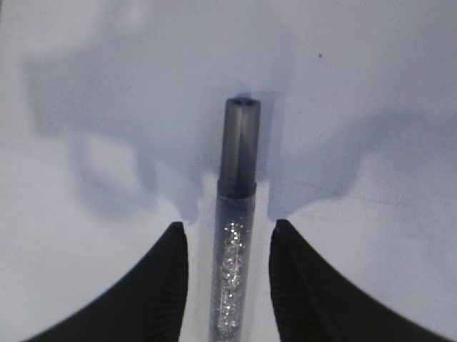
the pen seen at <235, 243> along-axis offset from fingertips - 0.2 inches
